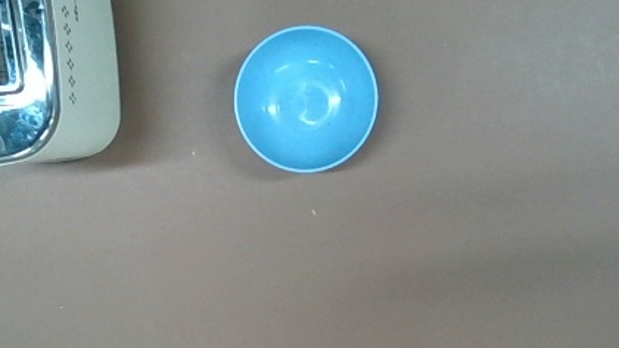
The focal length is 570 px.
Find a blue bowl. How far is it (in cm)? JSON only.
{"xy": [307, 84], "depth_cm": 56.4}
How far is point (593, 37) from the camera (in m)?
0.567
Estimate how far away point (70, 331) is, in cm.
63.3
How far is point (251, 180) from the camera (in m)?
0.603
